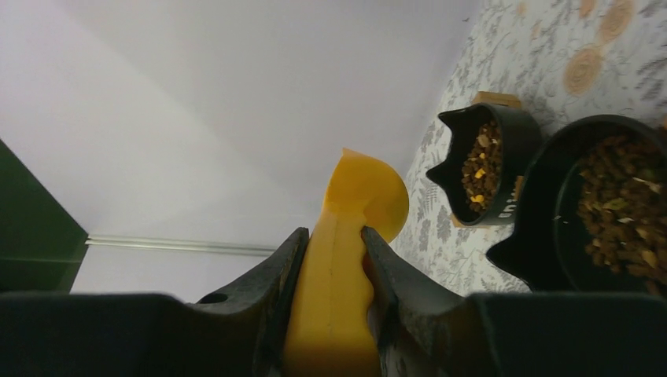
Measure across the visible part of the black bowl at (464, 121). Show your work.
Real size ≈ 12.6 cm
Edges: (469, 225), (495, 104)
Apparent size = √((495 - 469)² + (225 - 104)²) = 124 px
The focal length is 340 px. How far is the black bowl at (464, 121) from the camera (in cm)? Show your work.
Depth = focal length · real size / apparent size = 340 · 12.6 / 124 = 34.5 cm
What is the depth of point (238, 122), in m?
0.692
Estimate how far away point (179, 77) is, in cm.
60.7
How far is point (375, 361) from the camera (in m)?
0.073
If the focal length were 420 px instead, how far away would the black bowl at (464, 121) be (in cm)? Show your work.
Depth = focal length · real size / apparent size = 420 · 12.6 / 124 = 42.7 cm
